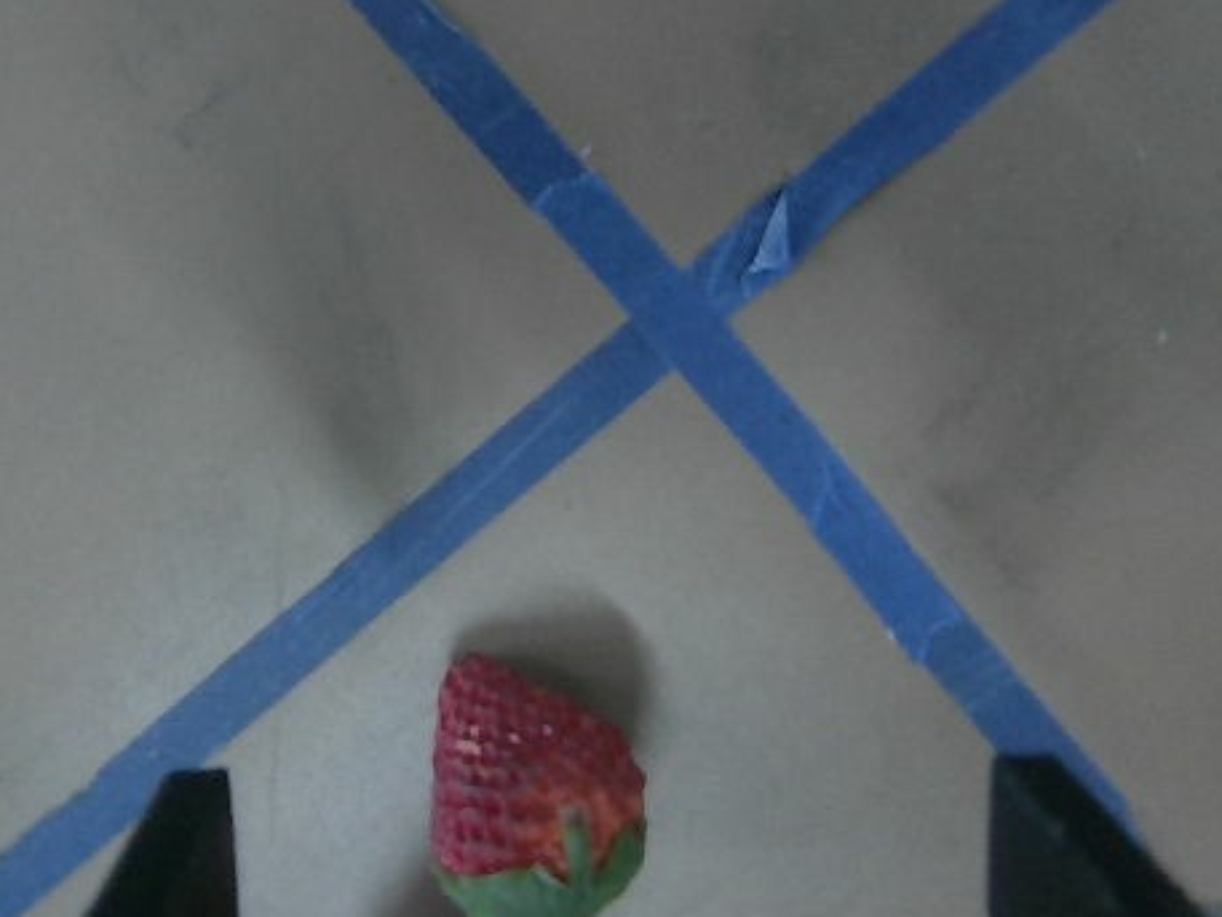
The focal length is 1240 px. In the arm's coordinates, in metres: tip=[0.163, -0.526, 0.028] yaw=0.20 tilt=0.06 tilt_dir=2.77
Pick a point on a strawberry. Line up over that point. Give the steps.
Strawberry: at (538, 779)
Spot straight below the gripper: (603, 757)
Offset right in the image: about -0.009 m
Offset up in the image: about -0.002 m
Image right, in the arm's axes = (cos(yaw), sin(yaw)) = (cos(0.20), sin(0.20)) = (0.980, 0.199)
Image up, in the arm's axes = (-sin(yaw), cos(yaw)) = (-0.199, 0.980)
Move = offset right * image right + offset up * image up = -0.009 * (0.980, 0.199) + (-0.002) * (-0.199, 0.980) = (-0.008, -0.004) m
Target = tip + move = (0.163, -0.526) + (-0.008, -0.004) = (0.155, -0.530) m
Length of the move = sqrt((-0.008)^2 + (-0.004)^2) = 0.009 m
Lined up before moving (within 0.02 m)? 0.009 < 0.02, so yes
